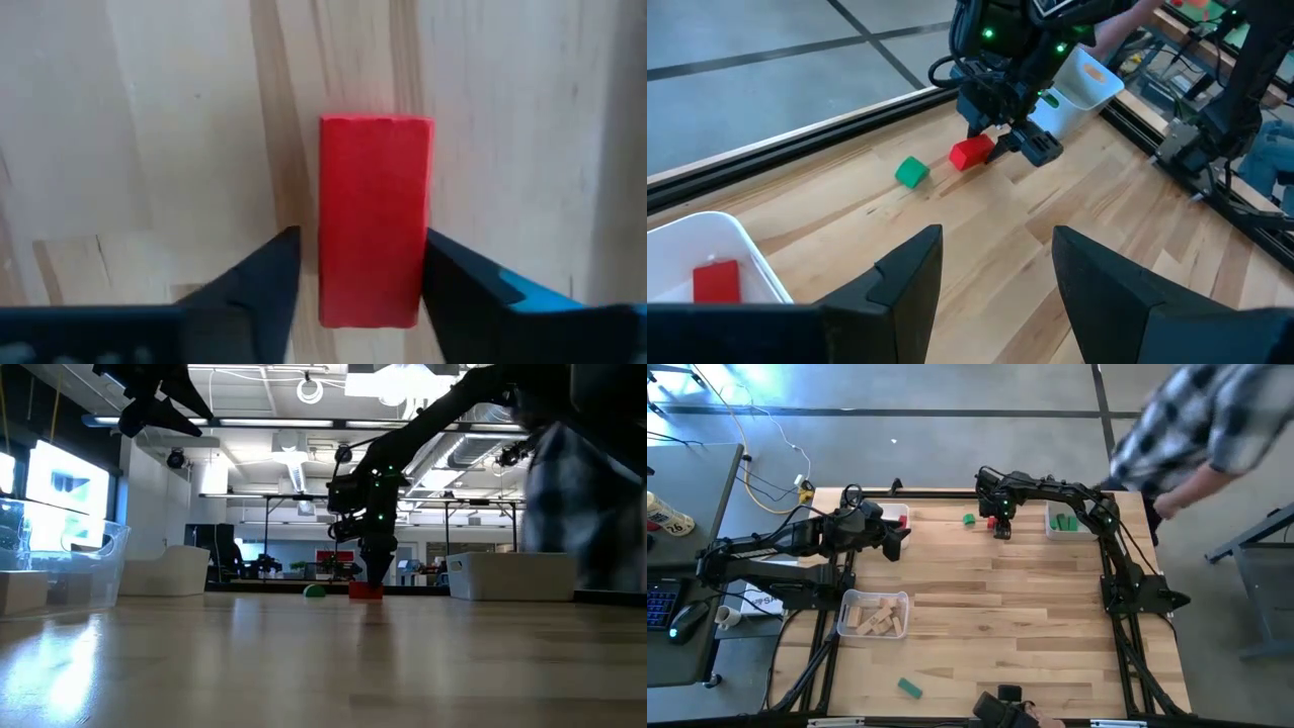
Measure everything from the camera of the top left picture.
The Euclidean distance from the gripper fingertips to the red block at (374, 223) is 0.9 inches.
